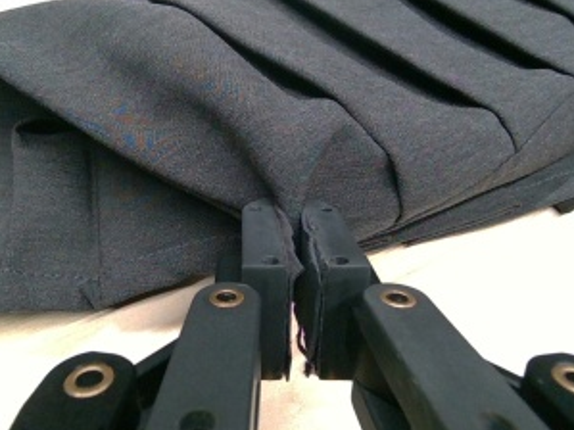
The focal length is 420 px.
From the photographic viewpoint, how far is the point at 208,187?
117 mm

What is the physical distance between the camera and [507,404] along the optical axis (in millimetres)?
52

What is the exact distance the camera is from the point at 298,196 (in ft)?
0.367

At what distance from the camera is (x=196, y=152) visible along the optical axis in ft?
0.390

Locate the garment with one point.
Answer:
(229, 98)

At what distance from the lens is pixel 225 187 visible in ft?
0.389

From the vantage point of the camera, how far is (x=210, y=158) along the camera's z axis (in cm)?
11.9
